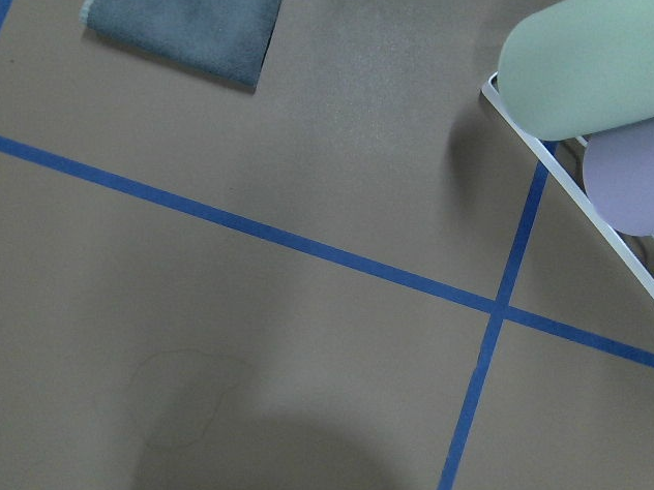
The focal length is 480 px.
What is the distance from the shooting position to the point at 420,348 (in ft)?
1.105

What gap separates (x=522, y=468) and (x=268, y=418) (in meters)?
0.182

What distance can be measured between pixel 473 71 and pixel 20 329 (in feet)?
1.193

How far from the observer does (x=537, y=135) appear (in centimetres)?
29.1

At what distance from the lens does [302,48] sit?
341 mm

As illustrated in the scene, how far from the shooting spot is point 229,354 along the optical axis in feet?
1.078

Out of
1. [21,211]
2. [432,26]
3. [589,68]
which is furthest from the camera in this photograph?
[432,26]

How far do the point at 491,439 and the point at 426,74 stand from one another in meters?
0.265

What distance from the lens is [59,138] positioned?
0.328m

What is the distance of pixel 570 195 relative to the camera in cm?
34.7

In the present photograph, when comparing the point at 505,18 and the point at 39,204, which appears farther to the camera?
the point at 505,18

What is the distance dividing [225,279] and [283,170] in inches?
3.41

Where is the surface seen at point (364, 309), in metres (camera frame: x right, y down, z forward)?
(0.026, 0.045, 0.336)

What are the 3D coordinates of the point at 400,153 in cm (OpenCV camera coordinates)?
(5.3, -6.6, 34.2)

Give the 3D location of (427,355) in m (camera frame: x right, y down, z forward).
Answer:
(0.071, 0.078, 0.337)

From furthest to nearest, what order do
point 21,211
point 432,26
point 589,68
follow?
point 432,26, point 21,211, point 589,68

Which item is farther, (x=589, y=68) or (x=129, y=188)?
(x=129, y=188)

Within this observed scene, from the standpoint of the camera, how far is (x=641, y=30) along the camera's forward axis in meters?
0.207

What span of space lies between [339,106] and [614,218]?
189 millimetres

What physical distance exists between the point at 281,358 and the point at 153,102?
19.9cm

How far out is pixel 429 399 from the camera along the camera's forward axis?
0.336 metres

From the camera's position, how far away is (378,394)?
334 millimetres
